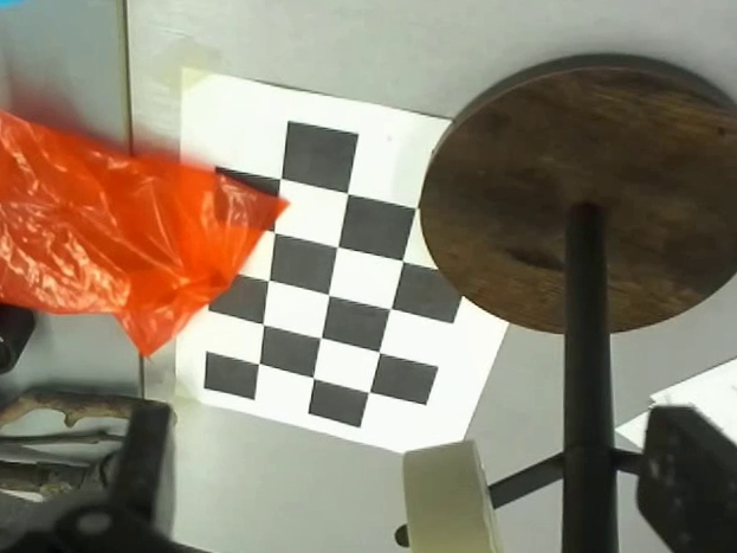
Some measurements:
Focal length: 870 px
How far is the spot at x=583, y=312 from where the picture was taken (inches)?
16.2
The spot at x=389, y=322 or the spot at x=208, y=413: which one is nearer the camera?
spot at x=389, y=322
In this picture, how far from the camera is the spot at x=193, y=180 (inches)?
20.3
What distance is the spot at x=607, y=223 from the camera at (inches)?
18.9
Where along the depth axis is the spot at x=217, y=512, counting from the camera (inches)?
29.3
For this image, determine the depth of the spot at x=450, y=368. Use inches.
23.0
